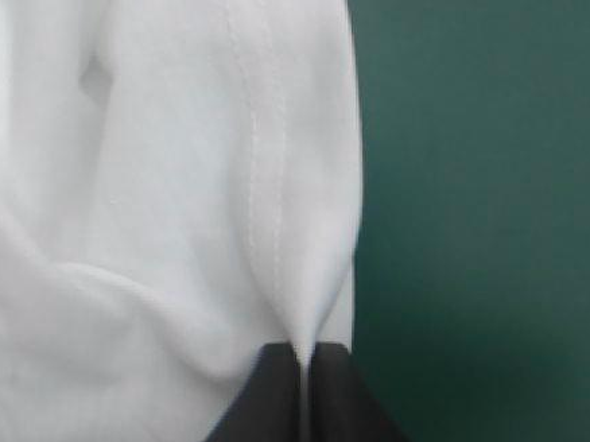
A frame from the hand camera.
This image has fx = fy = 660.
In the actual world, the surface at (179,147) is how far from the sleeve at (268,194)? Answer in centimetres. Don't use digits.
two centimetres

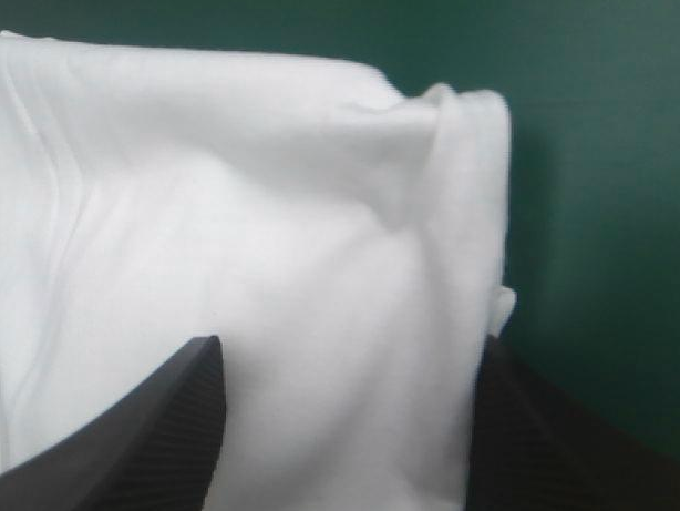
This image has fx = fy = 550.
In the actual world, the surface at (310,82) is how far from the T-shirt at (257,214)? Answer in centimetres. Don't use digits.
three centimetres

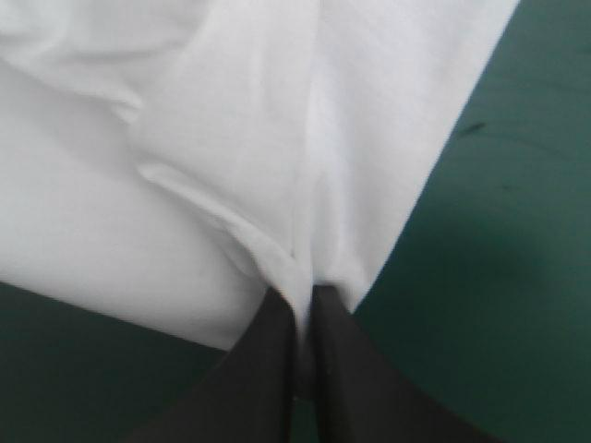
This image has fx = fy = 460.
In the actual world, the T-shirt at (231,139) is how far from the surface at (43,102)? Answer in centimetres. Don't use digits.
five centimetres

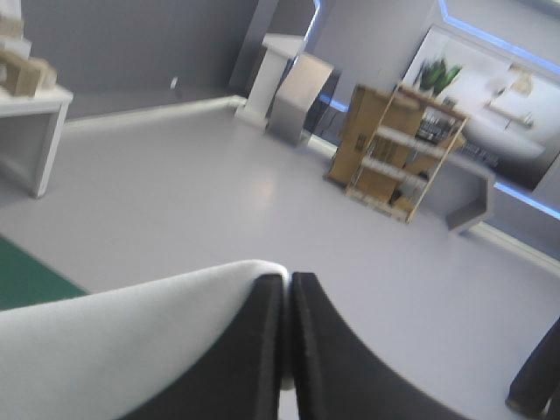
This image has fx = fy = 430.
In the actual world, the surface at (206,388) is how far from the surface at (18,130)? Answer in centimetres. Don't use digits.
two hundred seventy-three centimetres

